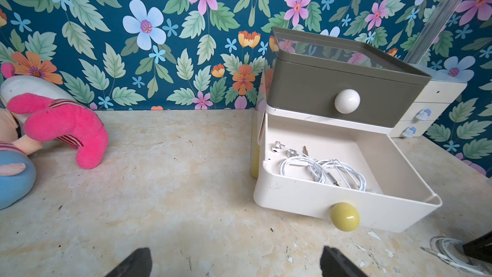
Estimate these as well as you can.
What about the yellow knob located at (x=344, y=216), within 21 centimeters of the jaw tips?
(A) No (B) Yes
(B)
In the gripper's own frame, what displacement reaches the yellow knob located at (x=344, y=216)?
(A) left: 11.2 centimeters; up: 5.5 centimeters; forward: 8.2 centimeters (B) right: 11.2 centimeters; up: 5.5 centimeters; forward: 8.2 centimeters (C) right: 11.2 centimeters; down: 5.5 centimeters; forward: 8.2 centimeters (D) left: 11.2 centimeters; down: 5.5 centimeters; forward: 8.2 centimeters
(C)
